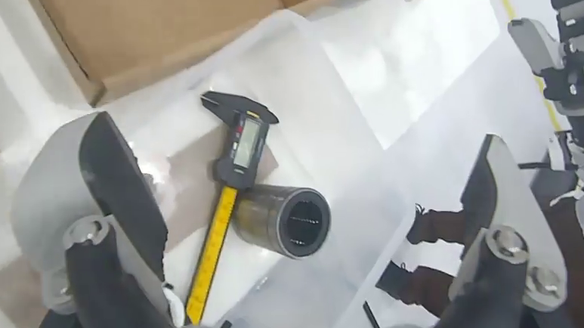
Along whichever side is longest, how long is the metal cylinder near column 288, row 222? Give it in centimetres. about 7.4 cm
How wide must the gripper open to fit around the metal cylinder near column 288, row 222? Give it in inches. about 1.8 in
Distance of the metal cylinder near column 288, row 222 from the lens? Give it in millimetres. about 265 mm
